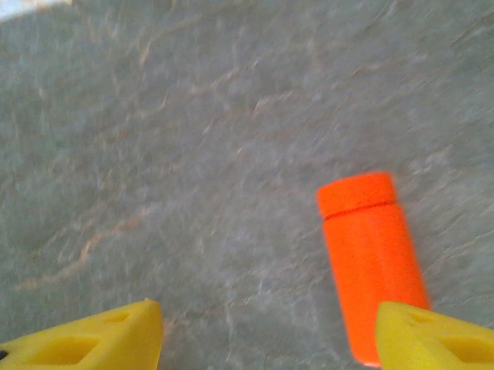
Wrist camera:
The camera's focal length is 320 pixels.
(1) Is the bottle less than 0.085 meters from the gripper's fingertips? Reply YES or NO.
Solution: NO.
